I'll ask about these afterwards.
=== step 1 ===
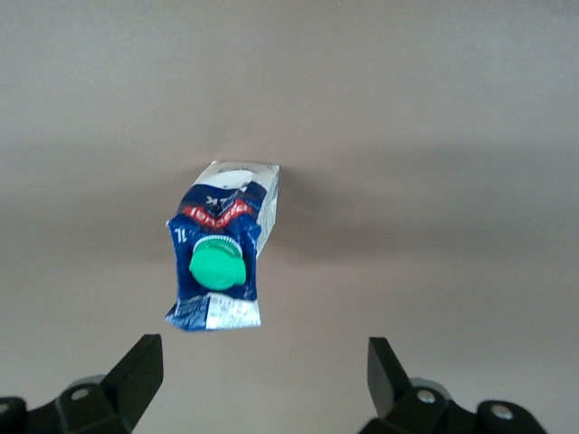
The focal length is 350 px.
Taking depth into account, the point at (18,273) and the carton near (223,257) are 39 cm apart.
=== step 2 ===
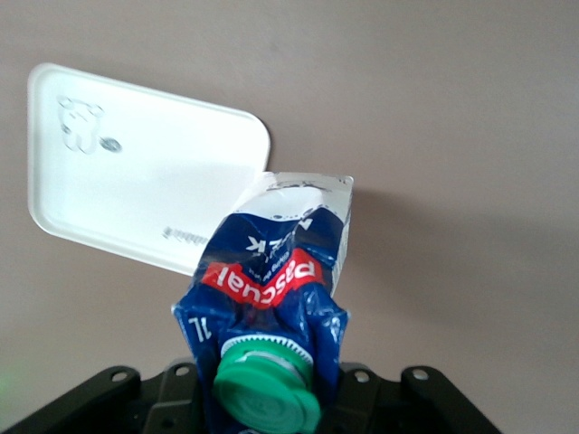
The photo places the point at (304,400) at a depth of 10 cm.
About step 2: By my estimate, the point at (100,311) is 52 cm from the camera.
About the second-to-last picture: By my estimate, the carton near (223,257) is 21 cm from the camera.
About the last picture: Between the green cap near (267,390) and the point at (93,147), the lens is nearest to the green cap near (267,390).
